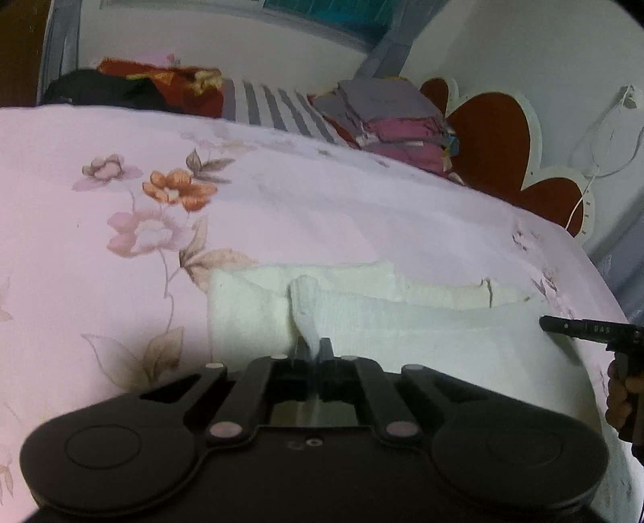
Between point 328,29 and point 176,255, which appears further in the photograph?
point 328,29

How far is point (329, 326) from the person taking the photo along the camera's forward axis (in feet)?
0.571

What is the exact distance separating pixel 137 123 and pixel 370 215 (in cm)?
26.0

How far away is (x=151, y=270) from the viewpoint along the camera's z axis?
0.496ft

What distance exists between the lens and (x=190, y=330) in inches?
5.56

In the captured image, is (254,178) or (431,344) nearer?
(431,344)

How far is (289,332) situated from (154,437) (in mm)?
110

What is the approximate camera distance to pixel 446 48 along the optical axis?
4.630 ft

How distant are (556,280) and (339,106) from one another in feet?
4.230

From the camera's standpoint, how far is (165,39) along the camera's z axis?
101.8 cm

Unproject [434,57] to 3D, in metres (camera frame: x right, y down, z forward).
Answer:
(0.759, -1.425, 1.460)

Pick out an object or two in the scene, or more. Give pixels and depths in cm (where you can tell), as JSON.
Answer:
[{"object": "red heart-shaped headboard", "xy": [495, 133], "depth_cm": 117.0}, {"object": "pink floral bedsheet", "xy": [282, 209], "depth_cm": 23.4}, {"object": "small cream-white garment", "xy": [403, 334], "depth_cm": 19.2}, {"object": "white cable", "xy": [596, 169]}]

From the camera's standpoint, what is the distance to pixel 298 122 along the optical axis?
113.2 centimetres

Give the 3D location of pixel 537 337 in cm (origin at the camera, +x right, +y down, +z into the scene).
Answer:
(25.2, 7.1, 27.1)

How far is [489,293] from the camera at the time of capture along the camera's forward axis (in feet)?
0.940

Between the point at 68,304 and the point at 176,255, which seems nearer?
the point at 68,304

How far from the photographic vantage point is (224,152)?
256 millimetres

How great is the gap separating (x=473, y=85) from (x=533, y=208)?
2.733ft
